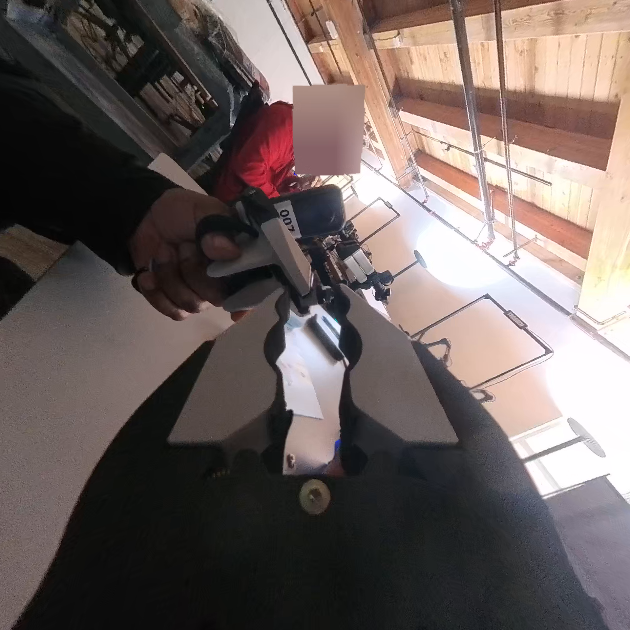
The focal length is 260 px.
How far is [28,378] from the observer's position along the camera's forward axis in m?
0.155

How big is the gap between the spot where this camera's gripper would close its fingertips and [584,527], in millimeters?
3804

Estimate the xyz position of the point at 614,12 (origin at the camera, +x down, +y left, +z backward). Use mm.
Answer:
(-1918, -1900, -1677)

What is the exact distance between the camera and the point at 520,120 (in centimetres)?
319.0

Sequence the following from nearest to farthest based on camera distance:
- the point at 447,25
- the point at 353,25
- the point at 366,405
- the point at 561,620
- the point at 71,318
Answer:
the point at 561,620 → the point at 366,405 → the point at 71,318 → the point at 447,25 → the point at 353,25

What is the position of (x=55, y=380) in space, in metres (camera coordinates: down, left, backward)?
(0.041, 0.163, -0.166)

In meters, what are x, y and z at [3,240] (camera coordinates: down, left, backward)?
(-0.219, 0.911, -0.774)

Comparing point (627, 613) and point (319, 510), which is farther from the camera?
point (627, 613)

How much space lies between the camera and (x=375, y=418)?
2.71 inches

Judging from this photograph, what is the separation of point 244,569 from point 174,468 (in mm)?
26

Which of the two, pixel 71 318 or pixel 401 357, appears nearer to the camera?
pixel 401 357

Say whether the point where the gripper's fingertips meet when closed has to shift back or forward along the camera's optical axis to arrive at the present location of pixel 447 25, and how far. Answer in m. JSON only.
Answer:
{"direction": "forward", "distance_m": 2.738}

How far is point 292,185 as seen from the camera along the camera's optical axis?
1.479 meters

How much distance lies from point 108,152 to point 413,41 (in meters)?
5.045

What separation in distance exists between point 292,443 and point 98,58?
3501 mm

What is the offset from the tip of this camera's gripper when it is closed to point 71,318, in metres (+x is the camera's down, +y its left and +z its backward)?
(0.017, 0.177, -0.041)

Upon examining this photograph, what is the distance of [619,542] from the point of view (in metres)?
2.240

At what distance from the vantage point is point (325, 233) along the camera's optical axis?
0.281 metres

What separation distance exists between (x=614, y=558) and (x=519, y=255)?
357.8cm

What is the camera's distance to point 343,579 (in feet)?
0.135

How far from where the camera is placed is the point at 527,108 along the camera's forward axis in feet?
9.901

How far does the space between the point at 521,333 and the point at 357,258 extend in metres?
3.332

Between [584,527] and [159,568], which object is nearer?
[159,568]

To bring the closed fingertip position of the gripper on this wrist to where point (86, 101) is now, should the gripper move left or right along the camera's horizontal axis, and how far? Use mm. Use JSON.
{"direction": "left", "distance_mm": 1157}

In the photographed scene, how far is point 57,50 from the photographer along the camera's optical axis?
4.818 ft

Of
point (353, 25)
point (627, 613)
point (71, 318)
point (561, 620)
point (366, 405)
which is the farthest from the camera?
point (353, 25)

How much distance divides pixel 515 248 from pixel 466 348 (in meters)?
1.551
